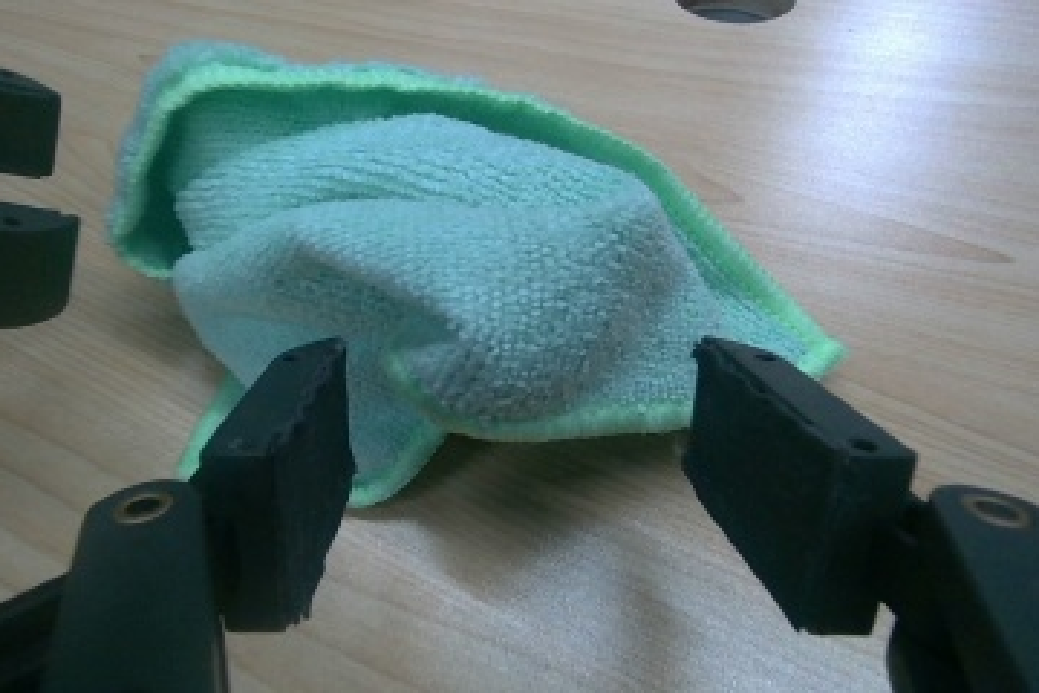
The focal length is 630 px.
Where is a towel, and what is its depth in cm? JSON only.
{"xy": [370, 203], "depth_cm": 9.9}
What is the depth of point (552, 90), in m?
0.236
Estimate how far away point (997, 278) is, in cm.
16.9
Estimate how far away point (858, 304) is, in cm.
16.7
